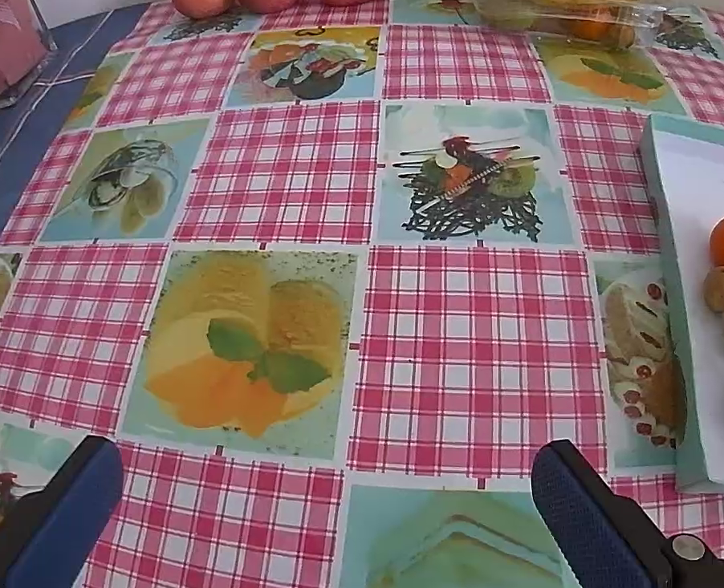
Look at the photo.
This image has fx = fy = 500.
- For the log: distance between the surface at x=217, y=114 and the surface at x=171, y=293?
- approx. 6.3 inches
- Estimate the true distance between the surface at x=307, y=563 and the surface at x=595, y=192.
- approx. 10.5 inches
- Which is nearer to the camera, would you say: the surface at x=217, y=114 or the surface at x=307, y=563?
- the surface at x=307, y=563
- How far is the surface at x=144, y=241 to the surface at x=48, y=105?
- approx. 10.6 inches
